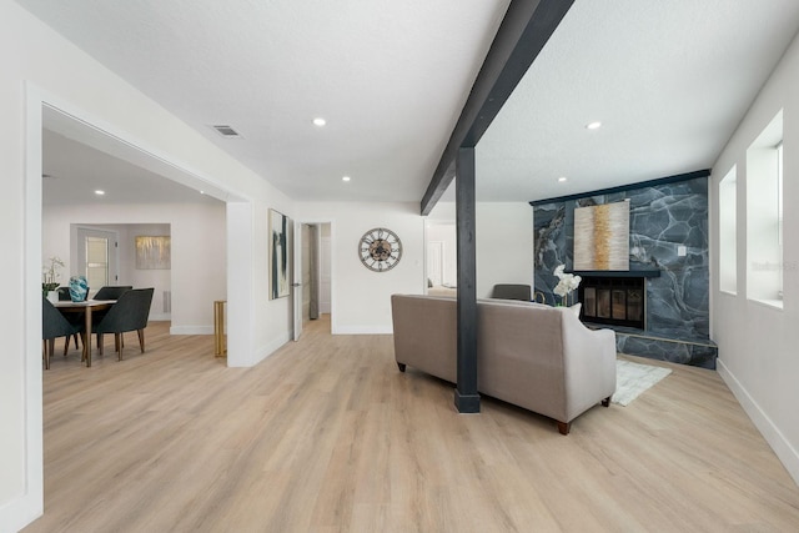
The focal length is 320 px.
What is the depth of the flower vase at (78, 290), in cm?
410.2
